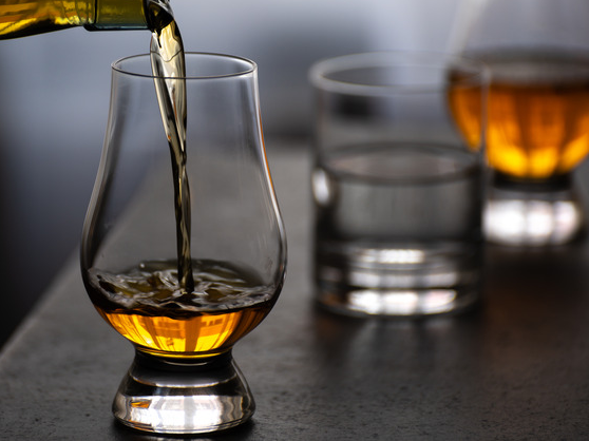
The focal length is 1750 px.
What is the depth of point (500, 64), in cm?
73.1
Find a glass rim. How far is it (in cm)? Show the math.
Location: (394, 61)
Opposite edges: (307, 74), (487, 70)
Apparent size = √((487 - 307)² + (74 - 70)²) = 180 px
Physical size ≈ 7.1 cm
Depth = focal length · physical size / apparent size = 1750 · 7.1 / 180 = 69.0 cm
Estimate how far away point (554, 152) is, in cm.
71.5
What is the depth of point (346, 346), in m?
0.62
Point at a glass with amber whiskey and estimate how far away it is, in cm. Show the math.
Location: (183, 237)
Opposite edges: (183, 430), (186, 54)
Apparent size = √((186 - 183)² + (430 - 54)²) = 376 px
Physical size ≈ 11.8 cm
Depth = focal length · physical size / apparent size = 1750 · 11.8 / 376 = 54.9 cm
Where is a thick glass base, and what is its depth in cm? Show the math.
Location: (398, 277)
Opposite edges: (316, 280), (480, 277)
Apparent size = √((480 - 316)² + (280 - 277)²) = 164 px
Physical size ≈ 6.1 cm
Depth = focal length · physical size / apparent size = 1750 · 6.1 / 164 = 65.1 cm
